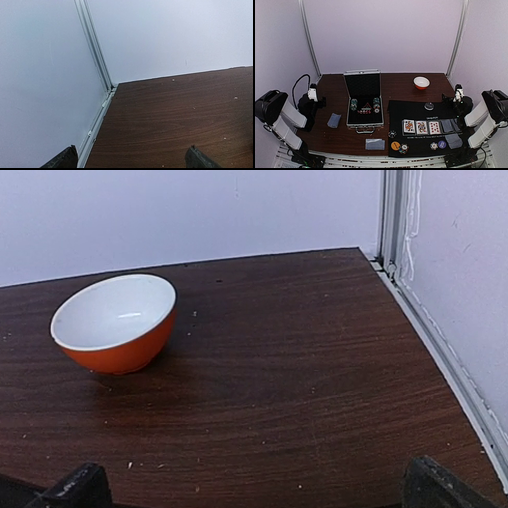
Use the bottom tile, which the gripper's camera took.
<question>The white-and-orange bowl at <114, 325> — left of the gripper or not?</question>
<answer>yes</answer>
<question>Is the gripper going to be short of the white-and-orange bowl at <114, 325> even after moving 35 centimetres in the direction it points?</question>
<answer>no</answer>
